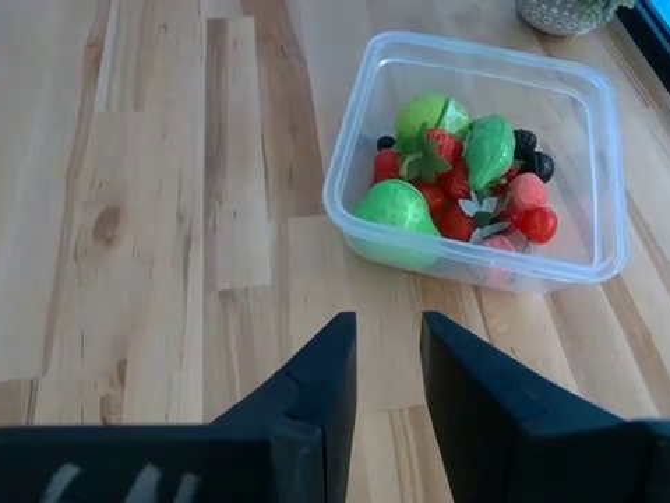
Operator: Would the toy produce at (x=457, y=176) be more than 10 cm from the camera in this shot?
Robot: yep
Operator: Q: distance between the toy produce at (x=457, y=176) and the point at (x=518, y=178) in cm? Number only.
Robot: 4.9
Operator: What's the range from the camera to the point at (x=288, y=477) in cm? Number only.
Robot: 4.0
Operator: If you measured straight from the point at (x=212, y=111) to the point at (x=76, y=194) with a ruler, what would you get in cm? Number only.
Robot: 11.6
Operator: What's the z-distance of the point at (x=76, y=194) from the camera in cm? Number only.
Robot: 31.5
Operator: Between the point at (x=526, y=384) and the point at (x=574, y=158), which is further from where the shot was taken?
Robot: point at (x=574, y=158)
